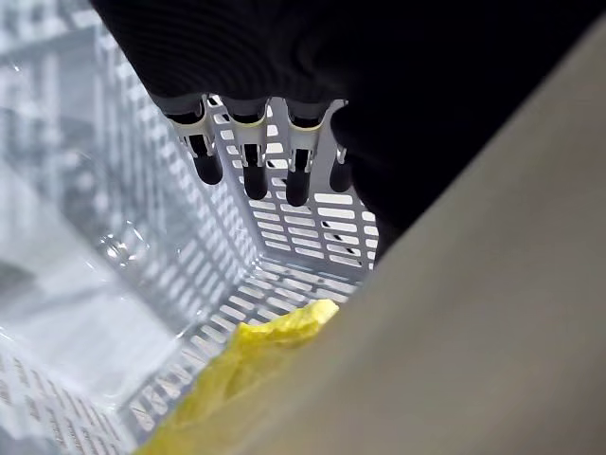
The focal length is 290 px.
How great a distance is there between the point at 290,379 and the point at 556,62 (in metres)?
0.101

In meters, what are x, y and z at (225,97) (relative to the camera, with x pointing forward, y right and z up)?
(0.087, -0.026, 0.043)

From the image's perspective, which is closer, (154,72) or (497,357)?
(497,357)

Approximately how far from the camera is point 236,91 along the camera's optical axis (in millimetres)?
76

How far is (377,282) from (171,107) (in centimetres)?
9.3

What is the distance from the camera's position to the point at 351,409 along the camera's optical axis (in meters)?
0.064

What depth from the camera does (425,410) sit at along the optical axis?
0.052 meters

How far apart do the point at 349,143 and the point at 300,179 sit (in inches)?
4.27

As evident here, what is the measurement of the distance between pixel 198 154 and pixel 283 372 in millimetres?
121

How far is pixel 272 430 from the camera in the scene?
9.2 cm

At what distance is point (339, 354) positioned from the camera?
2.70 inches

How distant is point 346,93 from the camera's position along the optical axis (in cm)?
6.7

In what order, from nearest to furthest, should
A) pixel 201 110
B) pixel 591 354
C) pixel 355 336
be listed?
pixel 591 354 < pixel 355 336 < pixel 201 110

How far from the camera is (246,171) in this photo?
182 millimetres

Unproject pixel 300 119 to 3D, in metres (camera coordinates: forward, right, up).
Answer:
(0.139, -0.005, 0.058)

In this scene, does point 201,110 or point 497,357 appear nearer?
point 497,357

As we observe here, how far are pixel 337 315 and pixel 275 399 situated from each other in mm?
52

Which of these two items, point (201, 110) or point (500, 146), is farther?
point (201, 110)

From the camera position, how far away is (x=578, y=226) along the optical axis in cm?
4.3

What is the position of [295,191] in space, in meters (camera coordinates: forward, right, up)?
(0.187, -0.010, 0.031)

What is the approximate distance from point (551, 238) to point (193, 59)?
0.081m

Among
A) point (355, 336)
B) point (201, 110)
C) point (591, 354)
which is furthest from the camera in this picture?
point (201, 110)

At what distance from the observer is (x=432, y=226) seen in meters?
0.056
